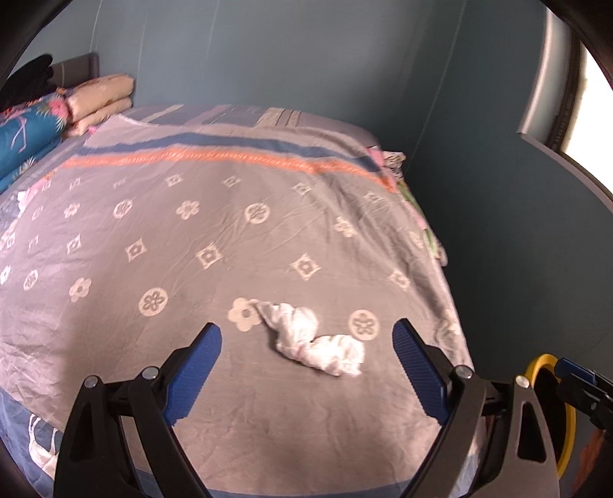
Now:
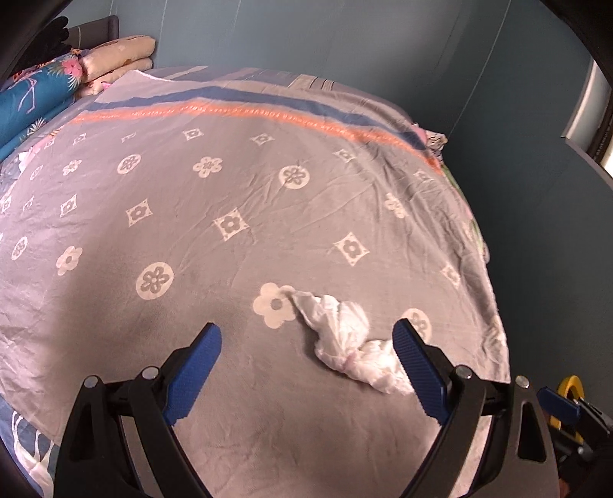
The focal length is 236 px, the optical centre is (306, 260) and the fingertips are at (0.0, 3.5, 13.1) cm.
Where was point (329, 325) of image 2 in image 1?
[284, 324]
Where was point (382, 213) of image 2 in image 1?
[333, 234]
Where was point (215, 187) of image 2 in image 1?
[195, 226]
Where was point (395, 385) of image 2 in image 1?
[342, 368]
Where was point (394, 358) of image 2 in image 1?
[343, 349]
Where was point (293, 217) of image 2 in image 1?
[257, 246]
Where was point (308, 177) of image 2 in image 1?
[269, 212]
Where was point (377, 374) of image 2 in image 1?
[326, 360]
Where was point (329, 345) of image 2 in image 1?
[285, 339]
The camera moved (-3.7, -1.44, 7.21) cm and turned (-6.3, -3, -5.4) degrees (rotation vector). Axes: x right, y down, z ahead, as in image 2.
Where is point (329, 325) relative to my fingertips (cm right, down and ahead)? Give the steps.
In image 1: (284, 324)
Lens distortion: small
With the camera's turn undone = (284, 324) rotated by (6.3, 3, 5.4) degrees = (292, 295)
Disparity in x = 292 - 329 = -37 px
Pixels from centre = 292 - 306 = -14 px
Depth = (focal length * move right - pixels from centre * move ahead) / disparity = (236 * (-3.7) - (-14) * 7.21) / (-37) = (-873.2 - (-100.94)) / (-37) = -772.26 / (-37) = 20.9 cm
Right of the camera: about 2.1 cm
Down from the camera: about 5.9 cm
Offset = (right, down, depth) - fingertips = (2.1, 5.9, 20.9) - (0.0, 3.5, 13.1) = (2.1, 2.4, 7.8) cm
Would the fingertips close on that exact spot? no
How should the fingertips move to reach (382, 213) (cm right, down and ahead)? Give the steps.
In image 1: (333, 234)
Lens distortion: too large to triangulate
Depth by eye: about 32.6 cm
Right of the camera: about 11.1 cm
Down from the camera: about -6.9 cm
Offset = (right, down, depth) - fingertips = (11.1, -6.9, 32.6) - (0.0, 3.5, 13.1) = (11.1, -10.4, 19.5) cm
Would the fingertips close on that exact spot? no
